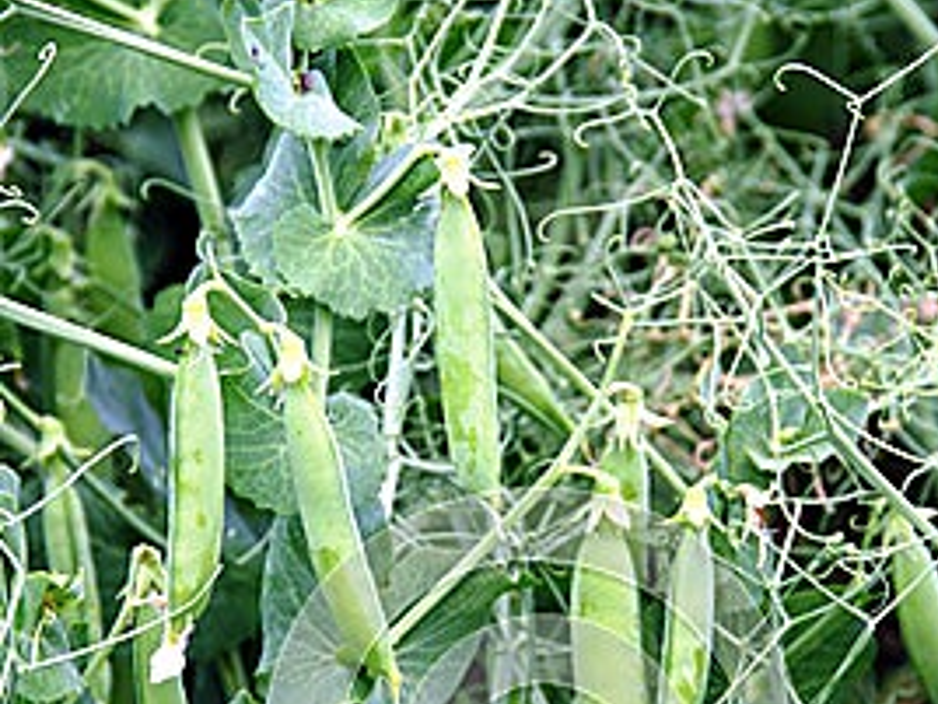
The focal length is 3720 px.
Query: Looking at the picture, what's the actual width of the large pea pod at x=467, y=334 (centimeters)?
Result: Looks like 1.2 cm.
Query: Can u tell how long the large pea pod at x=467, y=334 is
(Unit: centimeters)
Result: close to 7.4 cm
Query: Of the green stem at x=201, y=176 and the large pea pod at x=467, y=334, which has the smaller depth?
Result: That would be the large pea pod.
